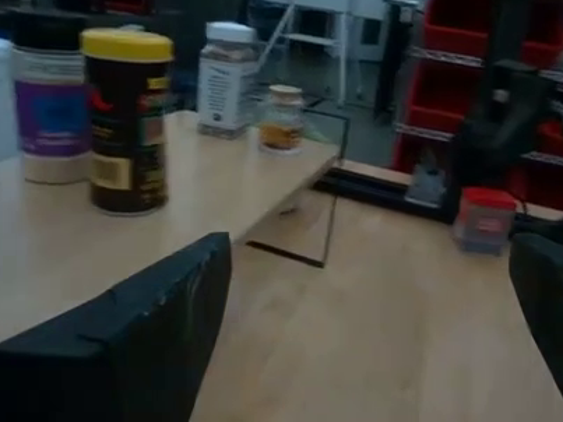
Input: To slide the lid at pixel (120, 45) away from the jar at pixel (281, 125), which way should I push it, right or left, from the camera's view?
Output: Left
Input: Turn this picture upside down. Is the jar then on the left or right of the lid?
Output: Left
Input: If they were matching objects, which would take up more pixels in this wrist-camera shot, the lid or the jar?
Output: The lid
